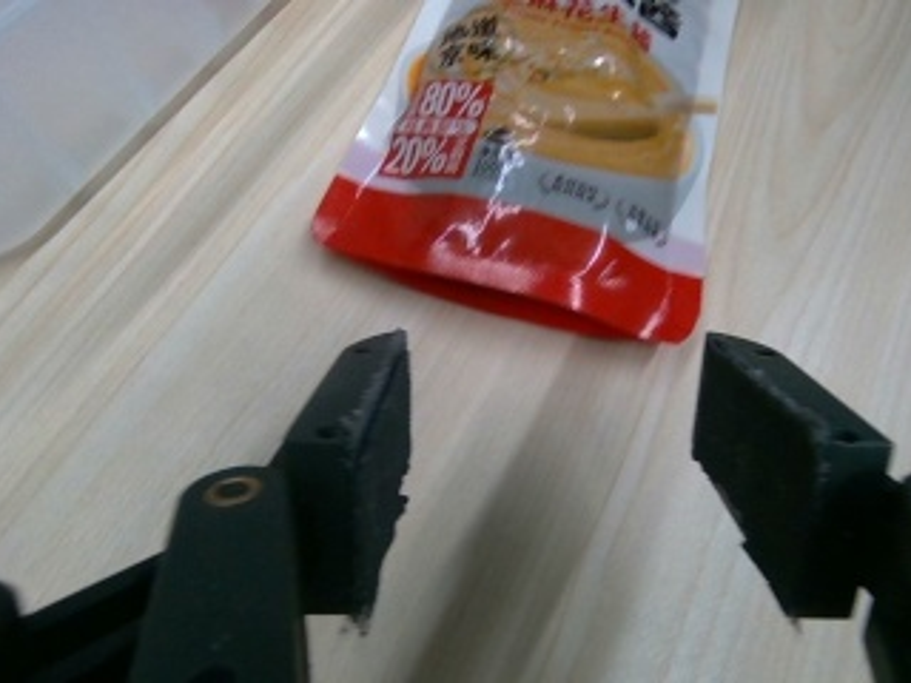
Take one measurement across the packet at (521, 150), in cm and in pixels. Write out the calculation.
Real size ≈ 9.0 cm
Edge pixels: (359, 132), (707, 172)
Size in the image = √((707 - 359)² + (172 - 132)²) = 350 px
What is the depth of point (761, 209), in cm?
16.8
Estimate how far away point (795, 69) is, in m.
0.19
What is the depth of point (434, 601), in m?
0.12
